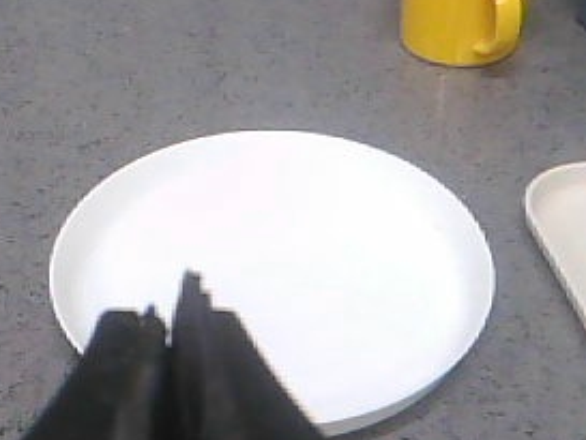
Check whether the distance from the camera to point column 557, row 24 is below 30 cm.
no
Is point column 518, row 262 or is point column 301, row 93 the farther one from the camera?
point column 301, row 93
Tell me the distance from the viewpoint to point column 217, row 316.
11.1 cm
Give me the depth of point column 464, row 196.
51.6 cm
